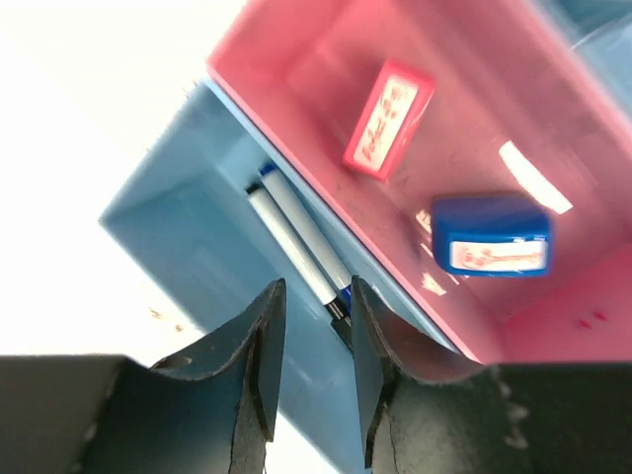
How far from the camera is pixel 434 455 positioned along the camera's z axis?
52 millimetres

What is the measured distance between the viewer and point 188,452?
52mm

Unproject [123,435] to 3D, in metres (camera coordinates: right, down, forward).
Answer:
(-0.018, 0.018, 0.036)

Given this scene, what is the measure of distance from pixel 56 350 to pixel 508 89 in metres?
0.32

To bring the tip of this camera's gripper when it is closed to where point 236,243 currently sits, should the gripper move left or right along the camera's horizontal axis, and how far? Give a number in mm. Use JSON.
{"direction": "left", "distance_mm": 43}

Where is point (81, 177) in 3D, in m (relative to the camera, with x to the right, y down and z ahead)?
(-0.141, -0.036, 0.226)

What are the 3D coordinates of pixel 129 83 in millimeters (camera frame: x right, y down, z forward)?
(-101, -81, 202)

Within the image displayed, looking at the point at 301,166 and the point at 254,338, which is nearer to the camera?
the point at 254,338

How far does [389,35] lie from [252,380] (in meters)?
0.15

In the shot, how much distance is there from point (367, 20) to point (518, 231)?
107mm

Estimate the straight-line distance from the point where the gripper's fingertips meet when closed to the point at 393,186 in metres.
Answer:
0.07

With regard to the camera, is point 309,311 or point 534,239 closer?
point 534,239

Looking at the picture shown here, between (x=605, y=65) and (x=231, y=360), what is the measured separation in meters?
0.17

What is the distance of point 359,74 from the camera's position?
17.1cm

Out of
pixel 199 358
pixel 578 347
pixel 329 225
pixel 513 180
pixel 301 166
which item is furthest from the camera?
pixel 329 225

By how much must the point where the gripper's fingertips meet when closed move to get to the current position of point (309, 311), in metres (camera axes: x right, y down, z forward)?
(-0.005, 0.022, 0.064)

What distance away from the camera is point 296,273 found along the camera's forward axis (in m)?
0.21

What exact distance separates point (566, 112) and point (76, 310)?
301 millimetres

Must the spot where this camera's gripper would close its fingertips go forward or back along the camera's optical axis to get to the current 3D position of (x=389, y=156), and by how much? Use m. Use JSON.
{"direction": "back", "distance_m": 0.018}

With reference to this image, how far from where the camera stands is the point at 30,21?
0.20 m

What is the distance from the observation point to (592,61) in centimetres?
15.0

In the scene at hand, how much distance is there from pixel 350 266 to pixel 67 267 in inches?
7.33

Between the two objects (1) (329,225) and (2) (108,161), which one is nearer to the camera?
(1) (329,225)

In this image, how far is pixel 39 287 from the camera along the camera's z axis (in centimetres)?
26.0

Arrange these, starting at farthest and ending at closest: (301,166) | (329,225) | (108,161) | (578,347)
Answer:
(108,161), (329,225), (578,347), (301,166)

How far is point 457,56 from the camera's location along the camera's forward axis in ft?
0.53

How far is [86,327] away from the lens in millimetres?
261
